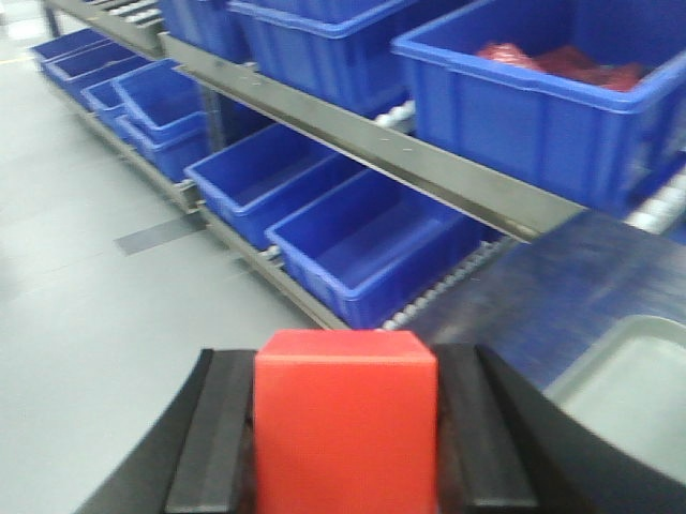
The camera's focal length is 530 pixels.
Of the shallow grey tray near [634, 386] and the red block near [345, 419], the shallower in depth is the red block.
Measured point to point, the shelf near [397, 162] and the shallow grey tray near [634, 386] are 0.59 m apart.
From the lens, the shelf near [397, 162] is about 0.95 m away.
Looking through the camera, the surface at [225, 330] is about 1.67 m away.
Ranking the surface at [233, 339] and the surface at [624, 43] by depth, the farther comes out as the surface at [233, 339].
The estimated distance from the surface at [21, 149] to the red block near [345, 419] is 3.39 m.
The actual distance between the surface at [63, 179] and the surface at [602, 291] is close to 2.70 m.
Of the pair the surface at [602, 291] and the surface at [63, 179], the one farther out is the surface at [63, 179].
